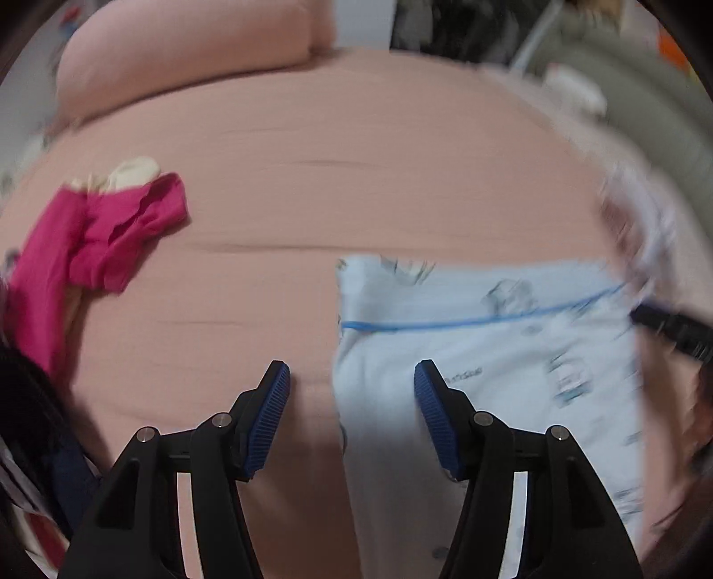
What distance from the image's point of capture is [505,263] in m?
0.185

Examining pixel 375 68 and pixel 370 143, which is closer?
pixel 370 143

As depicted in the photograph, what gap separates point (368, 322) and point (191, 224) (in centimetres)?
15.1

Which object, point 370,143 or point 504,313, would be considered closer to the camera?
point 504,313

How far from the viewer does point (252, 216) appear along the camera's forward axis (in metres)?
0.187

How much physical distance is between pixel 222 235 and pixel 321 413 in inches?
5.33

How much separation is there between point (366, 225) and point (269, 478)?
0.548 feet

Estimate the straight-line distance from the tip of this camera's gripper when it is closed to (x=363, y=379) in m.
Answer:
0.009

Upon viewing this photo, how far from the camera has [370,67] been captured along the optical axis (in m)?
0.499

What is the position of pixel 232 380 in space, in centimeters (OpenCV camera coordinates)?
(-6.0, 4.3, 12.6)

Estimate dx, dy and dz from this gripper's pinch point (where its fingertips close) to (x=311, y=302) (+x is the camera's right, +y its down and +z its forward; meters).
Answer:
(-0.022, -0.031, 0.023)

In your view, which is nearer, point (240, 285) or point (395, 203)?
point (240, 285)

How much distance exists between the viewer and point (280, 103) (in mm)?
317

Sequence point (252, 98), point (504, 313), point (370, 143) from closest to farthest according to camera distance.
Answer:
point (504, 313) < point (370, 143) < point (252, 98)

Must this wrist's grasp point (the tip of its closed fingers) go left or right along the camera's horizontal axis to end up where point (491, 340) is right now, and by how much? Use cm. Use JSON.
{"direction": "right", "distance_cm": 8.1}

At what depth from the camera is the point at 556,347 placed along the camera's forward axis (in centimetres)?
14.0

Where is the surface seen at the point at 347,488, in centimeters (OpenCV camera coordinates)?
(-0.1, 8.9, 10.4)

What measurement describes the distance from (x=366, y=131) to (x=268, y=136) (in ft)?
0.363

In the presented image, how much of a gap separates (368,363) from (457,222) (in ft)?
0.452

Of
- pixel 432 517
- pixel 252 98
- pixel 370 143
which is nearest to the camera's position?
pixel 432 517

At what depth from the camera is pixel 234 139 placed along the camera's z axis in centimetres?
25.1

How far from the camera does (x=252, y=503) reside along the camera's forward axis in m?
0.095

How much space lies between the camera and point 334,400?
126 millimetres

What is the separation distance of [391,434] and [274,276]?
0.110m

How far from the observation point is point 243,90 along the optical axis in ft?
1.179

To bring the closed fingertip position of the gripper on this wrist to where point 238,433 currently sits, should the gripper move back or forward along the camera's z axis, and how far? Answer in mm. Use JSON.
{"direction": "back", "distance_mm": 61}

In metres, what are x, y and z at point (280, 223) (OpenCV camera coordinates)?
(-0.049, -0.051, 0.184)
